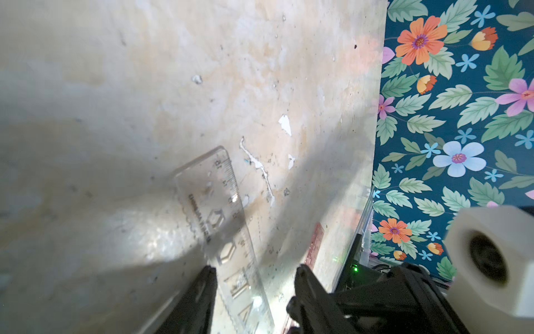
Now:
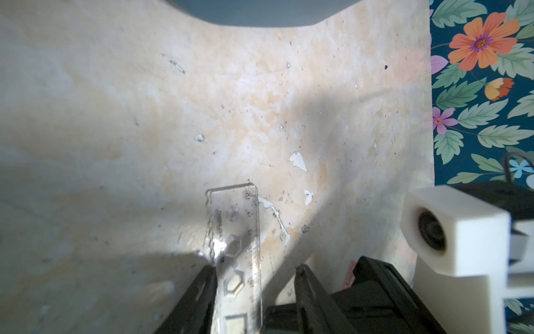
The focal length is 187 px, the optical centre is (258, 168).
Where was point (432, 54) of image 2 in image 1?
[384, 45]
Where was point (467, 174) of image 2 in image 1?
[396, 154]
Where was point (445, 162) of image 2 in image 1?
[382, 143]
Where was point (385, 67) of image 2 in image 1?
[355, 46]
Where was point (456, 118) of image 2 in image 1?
[394, 106]
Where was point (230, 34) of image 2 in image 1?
out of view
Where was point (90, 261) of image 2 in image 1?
[67, 217]
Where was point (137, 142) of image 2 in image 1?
[125, 69]
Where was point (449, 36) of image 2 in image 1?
[398, 31]
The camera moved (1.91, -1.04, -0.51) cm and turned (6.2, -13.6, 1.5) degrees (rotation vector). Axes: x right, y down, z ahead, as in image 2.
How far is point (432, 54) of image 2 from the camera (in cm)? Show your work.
In image 1: (384, 45)
Lens distortion: small, but non-square pixels can throw off triangulation
Estimated depth ≈ 38.4 cm
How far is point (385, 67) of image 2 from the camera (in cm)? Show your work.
In image 1: (355, 46)
Lens distortion: small, but non-square pixels can throw off triangulation
Estimated depth ≈ 20.3 cm
